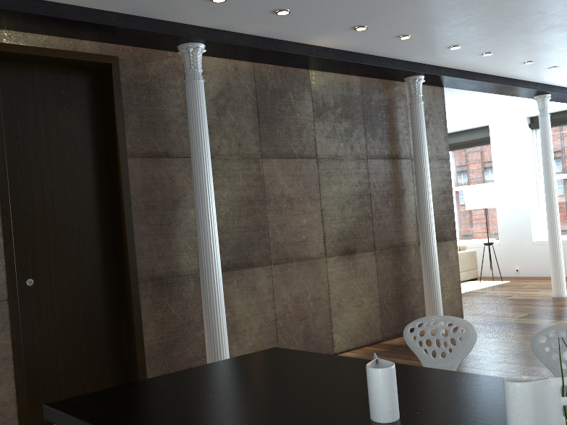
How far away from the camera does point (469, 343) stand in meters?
2.98

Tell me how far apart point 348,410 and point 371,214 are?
4974 millimetres

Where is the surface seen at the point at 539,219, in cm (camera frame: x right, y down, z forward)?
(483, 12, 1205)

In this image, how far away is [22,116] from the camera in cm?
487

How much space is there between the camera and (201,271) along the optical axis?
525 cm

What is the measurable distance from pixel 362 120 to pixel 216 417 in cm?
524

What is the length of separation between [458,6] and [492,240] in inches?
332

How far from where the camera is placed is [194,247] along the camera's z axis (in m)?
5.48

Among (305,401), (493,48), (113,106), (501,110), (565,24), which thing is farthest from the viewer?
(501,110)

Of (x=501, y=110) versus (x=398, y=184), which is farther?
(x=501, y=110)

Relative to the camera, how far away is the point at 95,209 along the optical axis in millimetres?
5182

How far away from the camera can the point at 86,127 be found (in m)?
5.19

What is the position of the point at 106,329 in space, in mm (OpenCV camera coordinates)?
(-1420, 938, 5168)

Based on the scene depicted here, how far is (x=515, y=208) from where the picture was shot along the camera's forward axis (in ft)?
39.6

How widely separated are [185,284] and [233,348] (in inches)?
29.9

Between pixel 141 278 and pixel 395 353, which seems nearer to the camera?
pixel 141 278

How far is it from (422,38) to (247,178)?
2.11 m

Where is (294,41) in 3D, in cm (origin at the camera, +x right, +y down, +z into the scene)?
(10, -154, 581)

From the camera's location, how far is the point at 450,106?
1002 cm

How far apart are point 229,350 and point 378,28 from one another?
3101mm

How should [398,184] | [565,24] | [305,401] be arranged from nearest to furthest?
1. [305,401]
2. [565,24]
3. [398,184]

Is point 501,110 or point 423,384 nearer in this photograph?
point 423,384

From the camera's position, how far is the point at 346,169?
6.76m
